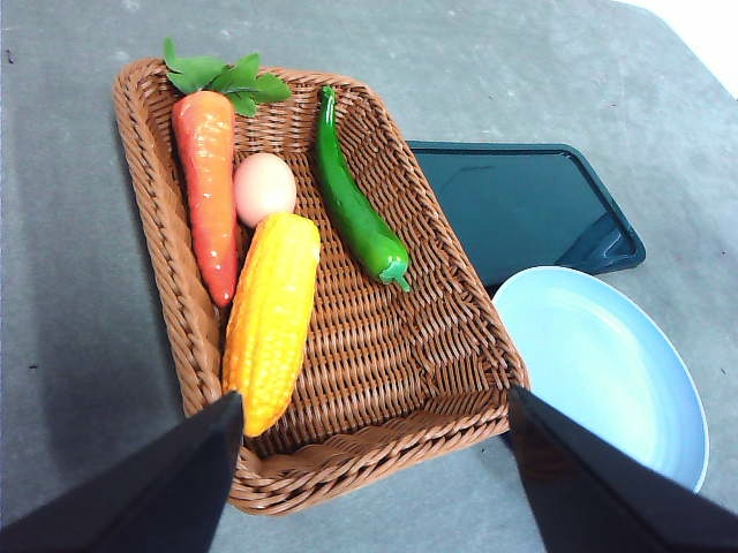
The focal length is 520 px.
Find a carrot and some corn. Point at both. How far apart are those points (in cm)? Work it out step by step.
Carrot: at (208, 191), depth ≈ 33.2 cm
Corn: at (273, 319), depth ≈ 29.0 cm
Offset across the image ≈ 9.2 cm
Depth offset = 33.2 − 29.0 = 4.2 cm
Total distance = √(offset across the image² + depth offset²) = √(9.2² + 4.2²) = 10.1 cm
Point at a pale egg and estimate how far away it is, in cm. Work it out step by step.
Position in the image: (264, 189)
Edges: (234, 195), (294, 180)
Apparent span = √((294 − 234)² + (195 − 180)²) = 62 px
True span ≈ 4.3 cm
Depth = focal length × true span ÷ apparent span = 520 × 4.3 ÷ 62 = 36.1 cm
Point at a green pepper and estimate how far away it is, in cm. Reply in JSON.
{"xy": [356, 212], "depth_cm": 38.7}
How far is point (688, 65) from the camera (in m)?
0.947
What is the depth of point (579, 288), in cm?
46.0
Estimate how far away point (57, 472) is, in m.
0.263
